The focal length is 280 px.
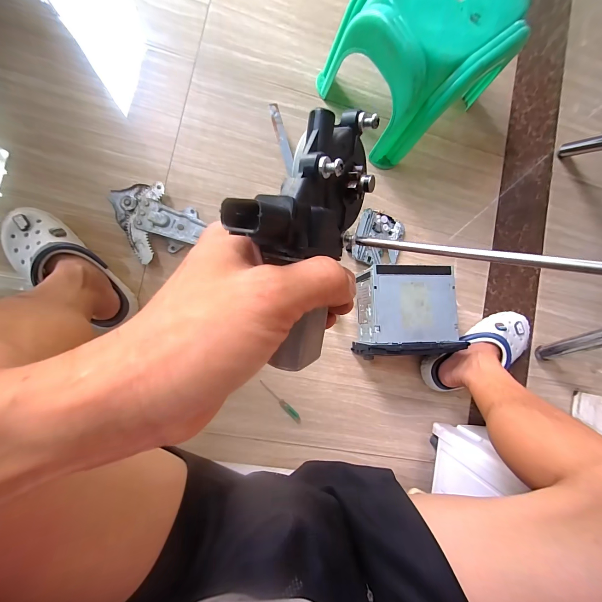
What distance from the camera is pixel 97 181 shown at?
57.5 cm

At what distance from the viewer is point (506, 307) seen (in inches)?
27.27

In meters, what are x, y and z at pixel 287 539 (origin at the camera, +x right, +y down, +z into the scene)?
(-0.014, 0.252, 0.298)

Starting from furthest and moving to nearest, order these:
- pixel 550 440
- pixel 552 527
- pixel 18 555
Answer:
pixel 550 440 → pixel 552 527 → pixel 18 555

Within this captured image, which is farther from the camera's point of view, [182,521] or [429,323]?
[429,323]

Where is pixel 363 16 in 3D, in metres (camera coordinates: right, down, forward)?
(0.106, -0.484, 0.480)

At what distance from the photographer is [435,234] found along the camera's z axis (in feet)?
2.22

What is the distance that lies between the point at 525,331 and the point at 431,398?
255 millimetres

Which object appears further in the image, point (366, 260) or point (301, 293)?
point (366, 260)

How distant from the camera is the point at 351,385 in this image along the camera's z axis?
64.1cm

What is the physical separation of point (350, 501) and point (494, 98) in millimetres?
930

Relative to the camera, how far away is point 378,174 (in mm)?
671

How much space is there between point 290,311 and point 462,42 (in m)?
0.62

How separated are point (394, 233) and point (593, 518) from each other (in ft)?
1.75

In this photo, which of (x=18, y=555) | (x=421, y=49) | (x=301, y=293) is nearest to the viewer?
(x=301, y=293)

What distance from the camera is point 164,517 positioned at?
0.28 meters

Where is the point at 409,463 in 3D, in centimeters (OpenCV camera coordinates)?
(25.1, 37.4, 65.0)

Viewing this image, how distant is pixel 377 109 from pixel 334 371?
2.039 ft

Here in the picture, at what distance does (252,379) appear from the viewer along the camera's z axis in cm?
60.1

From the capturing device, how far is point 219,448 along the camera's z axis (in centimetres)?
56.7

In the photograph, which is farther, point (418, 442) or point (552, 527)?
point (418, 442)

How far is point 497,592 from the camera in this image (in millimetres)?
258

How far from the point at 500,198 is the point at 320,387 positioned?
0.64 meters
